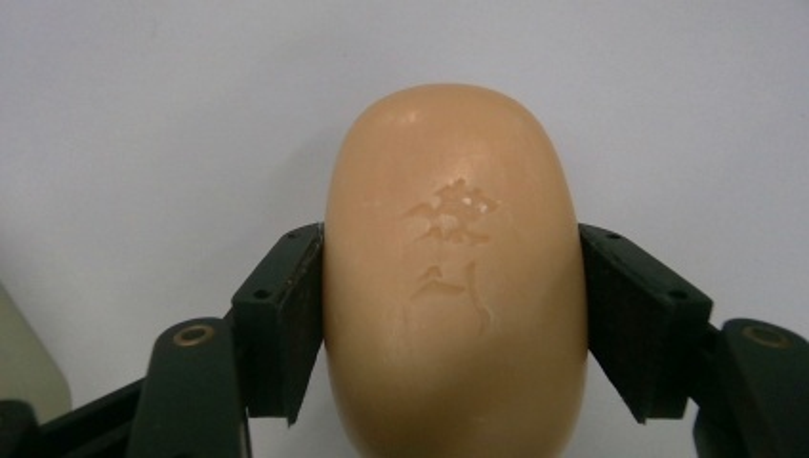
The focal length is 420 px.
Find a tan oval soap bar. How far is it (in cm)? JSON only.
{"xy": [456, 310], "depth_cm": 7.3}
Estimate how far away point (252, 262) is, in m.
0.141
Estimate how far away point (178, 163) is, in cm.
15.2
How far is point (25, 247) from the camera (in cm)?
14.5
